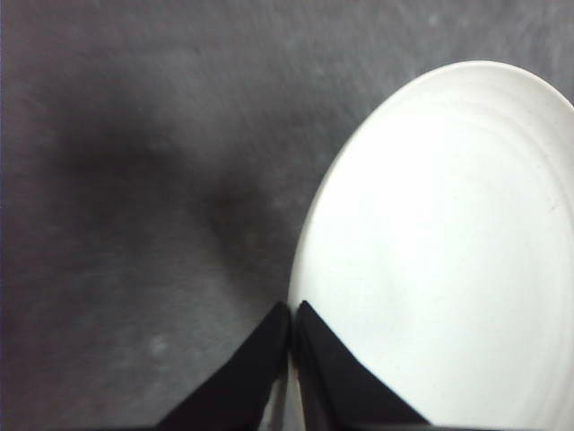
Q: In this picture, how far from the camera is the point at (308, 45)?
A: Its depth is about 0.371 metres.
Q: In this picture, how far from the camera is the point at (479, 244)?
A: Its depth is about 0.177 metres.
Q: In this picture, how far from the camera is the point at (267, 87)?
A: Its depth is about 0.342 metres.
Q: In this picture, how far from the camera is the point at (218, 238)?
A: Its depth is about 0.288 metres.
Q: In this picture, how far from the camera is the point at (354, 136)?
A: Its depth is about 0.136 metres.
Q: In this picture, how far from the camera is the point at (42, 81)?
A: Its depth is about 0.279 metres.
